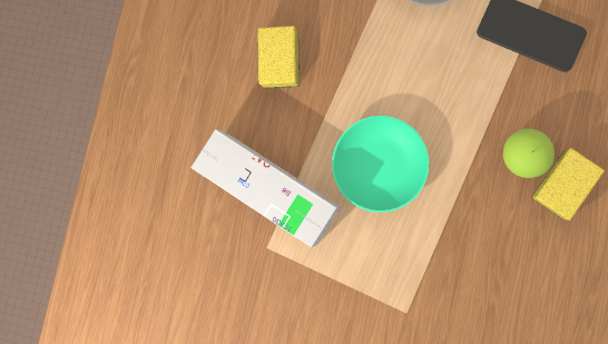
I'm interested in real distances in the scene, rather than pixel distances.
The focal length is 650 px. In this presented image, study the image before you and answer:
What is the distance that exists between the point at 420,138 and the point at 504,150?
0.126m

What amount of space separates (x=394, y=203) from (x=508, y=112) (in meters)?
0.227

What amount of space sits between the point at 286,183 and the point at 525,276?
387 millimetres

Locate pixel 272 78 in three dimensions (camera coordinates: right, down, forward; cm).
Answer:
(-5.0, -14.6, 101.1)

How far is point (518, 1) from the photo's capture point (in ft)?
3.240

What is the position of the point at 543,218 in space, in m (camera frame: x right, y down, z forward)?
(0.365, 0.071, 0.979)

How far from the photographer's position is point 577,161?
93.8 centimetres

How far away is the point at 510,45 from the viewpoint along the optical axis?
986 mm

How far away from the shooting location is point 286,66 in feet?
3.308

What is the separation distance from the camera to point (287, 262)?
103.6 centimetres

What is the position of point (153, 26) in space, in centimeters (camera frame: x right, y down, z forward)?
(-25.2, -24.4, 108.8)

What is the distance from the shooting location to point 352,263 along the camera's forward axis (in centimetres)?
101.8

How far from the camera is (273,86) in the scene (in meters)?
1.036

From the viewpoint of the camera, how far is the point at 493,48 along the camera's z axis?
0.998 meters

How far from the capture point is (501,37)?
0.989m
